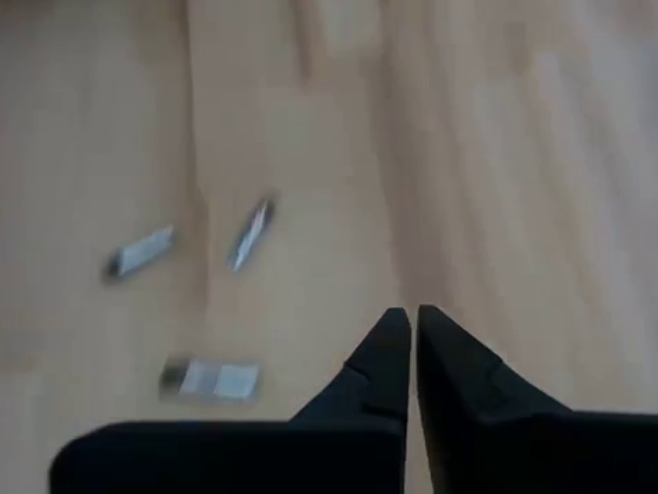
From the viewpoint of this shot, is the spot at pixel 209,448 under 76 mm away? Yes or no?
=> Yes.
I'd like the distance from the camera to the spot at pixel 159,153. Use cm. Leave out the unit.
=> 28.8
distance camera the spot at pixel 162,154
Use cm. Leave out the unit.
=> 28.7
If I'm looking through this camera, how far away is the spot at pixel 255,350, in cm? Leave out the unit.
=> 24.9
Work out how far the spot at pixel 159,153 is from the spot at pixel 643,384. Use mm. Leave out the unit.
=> 316
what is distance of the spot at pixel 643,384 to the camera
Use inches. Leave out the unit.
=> 9.3
